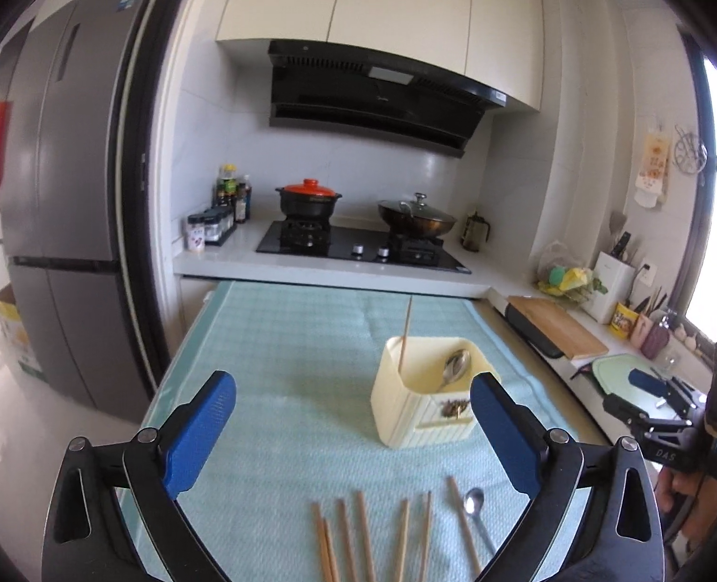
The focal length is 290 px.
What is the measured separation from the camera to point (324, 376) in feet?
1.69

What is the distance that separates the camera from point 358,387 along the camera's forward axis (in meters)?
0.50

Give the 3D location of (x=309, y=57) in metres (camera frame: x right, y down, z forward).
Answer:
(-0.155, -0.773, 0.712)

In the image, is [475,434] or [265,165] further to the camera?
[265,165]

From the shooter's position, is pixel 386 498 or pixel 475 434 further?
pixel 475 434

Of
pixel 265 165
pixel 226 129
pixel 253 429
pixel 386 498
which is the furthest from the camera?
pixel 265 165

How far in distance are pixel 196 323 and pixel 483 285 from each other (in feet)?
2.84

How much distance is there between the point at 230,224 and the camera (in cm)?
102.0

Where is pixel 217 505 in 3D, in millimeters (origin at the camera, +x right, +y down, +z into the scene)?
(-171, 264, 251)

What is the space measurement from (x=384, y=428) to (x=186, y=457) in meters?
0.37

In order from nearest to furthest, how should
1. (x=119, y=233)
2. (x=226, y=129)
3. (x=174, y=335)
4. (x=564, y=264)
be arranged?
(x=119, y=233) → (x=174, y=335) → (x=564, y=264) → (x=226, y=129)

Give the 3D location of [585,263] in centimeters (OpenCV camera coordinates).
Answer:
(89.5, -10.7, 87.4)

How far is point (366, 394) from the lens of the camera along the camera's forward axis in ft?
1.61

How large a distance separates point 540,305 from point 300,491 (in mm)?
838

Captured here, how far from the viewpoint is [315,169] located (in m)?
1.21

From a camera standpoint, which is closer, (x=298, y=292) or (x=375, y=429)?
(x=375, y=429)

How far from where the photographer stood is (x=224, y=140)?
3.361ft

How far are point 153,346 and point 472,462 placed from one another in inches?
36.86

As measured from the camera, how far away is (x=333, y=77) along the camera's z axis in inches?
34.32

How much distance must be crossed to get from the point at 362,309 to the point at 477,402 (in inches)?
26.05

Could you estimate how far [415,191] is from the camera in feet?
4.35

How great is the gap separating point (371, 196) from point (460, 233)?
51.4 centimetres

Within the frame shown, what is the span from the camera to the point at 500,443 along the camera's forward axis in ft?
0.27
